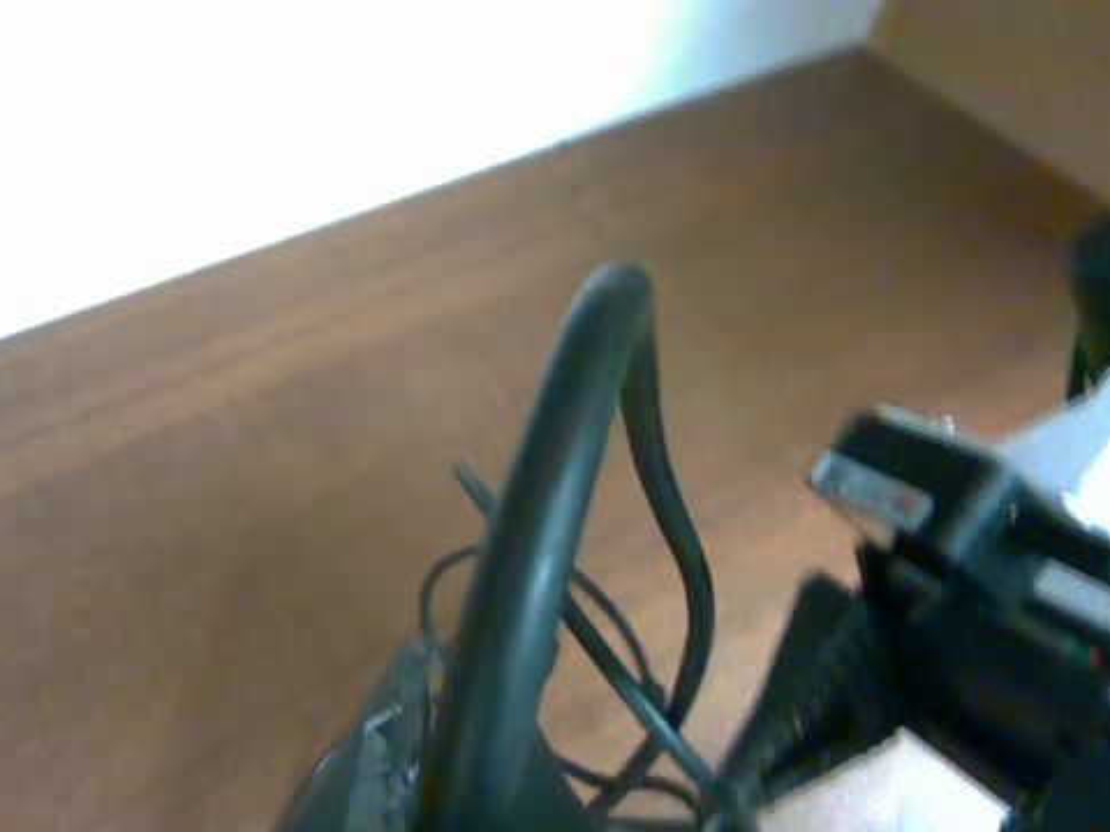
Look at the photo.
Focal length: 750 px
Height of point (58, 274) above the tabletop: 3.5 centimetres
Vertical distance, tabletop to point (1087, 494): 34.1 centimetres
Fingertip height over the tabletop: 37.4 centimetres
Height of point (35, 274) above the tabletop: 4.2 centimetres
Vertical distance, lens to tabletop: 47.1 centimetres
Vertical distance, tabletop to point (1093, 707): 30.0 centimetres
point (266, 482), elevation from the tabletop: 0.0 centimetres
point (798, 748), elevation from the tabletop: 23.7 centimetres
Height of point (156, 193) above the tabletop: 7.9 centimetres
